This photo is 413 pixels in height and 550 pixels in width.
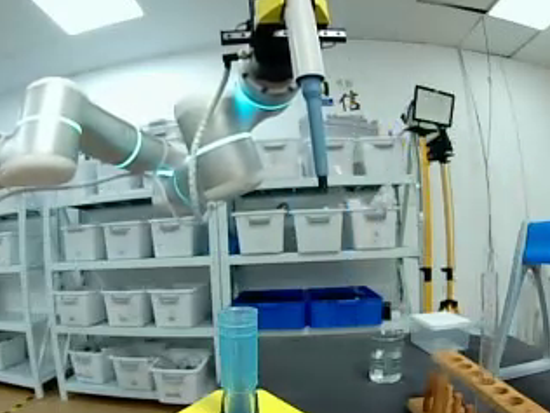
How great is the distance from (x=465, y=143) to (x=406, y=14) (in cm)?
108.5

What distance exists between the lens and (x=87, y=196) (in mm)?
2142

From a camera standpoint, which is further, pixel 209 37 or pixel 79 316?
pixel 209 37

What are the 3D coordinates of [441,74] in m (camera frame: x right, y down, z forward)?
(1.383, -1.134, 2.708)

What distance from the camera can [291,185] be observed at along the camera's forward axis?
6.815 feet

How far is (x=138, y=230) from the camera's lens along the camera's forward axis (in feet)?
6.995

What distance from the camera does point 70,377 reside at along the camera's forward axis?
6.994ft

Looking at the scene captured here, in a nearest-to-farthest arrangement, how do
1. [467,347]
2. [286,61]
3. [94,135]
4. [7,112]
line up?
1. [286,61]
2. [94,135]
3. [467,347]
4. [7,112]

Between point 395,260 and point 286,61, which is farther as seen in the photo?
point 395,260

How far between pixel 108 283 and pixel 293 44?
2.697 m

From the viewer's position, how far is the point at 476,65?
2715 mm

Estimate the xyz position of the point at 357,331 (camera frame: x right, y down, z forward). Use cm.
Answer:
(46.8, 67.9, 191.7)

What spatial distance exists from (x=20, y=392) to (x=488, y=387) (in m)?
2.906

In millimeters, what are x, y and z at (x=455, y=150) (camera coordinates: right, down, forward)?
(1407, -473, 2620)

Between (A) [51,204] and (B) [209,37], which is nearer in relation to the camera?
(A) [51,204]

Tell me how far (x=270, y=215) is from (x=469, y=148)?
176.5 cm

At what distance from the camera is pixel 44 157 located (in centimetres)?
49.5

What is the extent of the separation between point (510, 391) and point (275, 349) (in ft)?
2.034

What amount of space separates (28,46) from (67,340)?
2.324 metres

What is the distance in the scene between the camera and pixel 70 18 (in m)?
2.001

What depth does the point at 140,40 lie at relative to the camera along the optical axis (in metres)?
2.561

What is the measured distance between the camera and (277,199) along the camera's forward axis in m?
2.525

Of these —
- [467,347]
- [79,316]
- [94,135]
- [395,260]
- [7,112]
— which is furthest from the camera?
[7,112]
